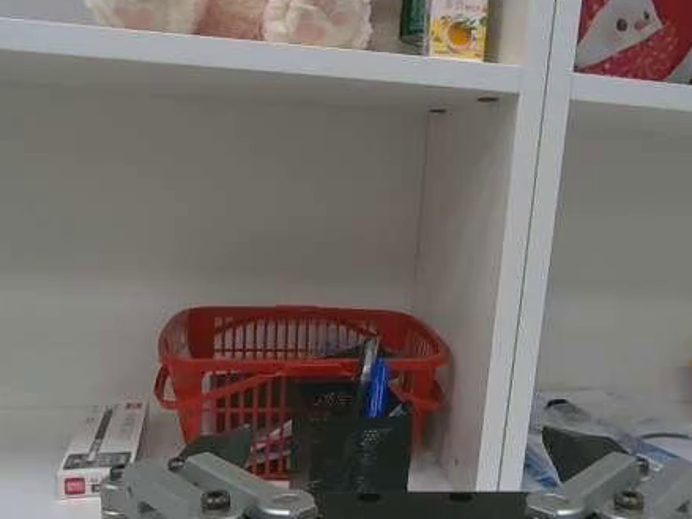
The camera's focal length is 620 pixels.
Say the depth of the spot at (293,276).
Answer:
About 670 millimeters
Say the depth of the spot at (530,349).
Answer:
About 461 millimeters
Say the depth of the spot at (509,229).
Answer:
About 443 millimeters
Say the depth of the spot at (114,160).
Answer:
About 626 millimeters
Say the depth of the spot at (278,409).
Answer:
About 506 millimeters
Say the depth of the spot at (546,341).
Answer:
About 726 millimeters
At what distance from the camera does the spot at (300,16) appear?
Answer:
About 422 millimeters
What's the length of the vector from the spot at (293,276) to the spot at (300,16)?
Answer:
About 308 millimeters
